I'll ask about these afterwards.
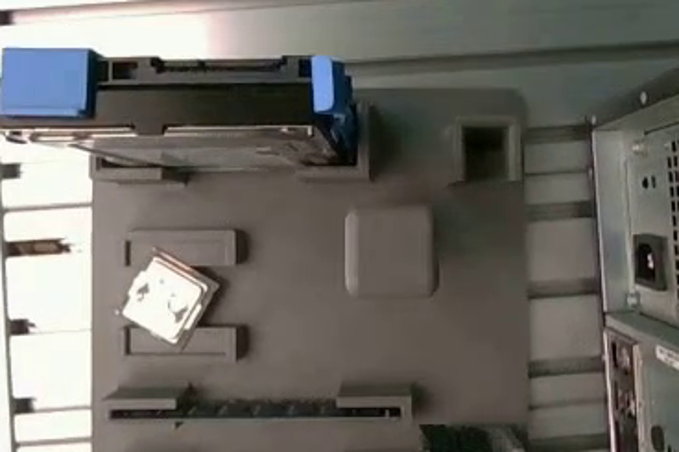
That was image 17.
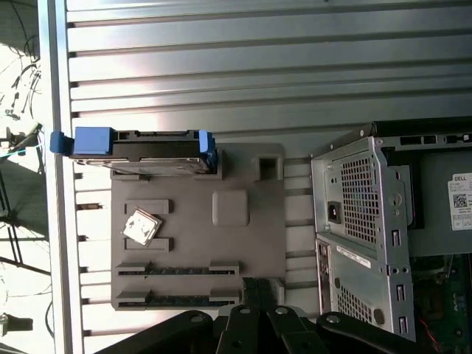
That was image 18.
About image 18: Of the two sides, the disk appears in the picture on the left.
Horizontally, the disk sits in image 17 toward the left.
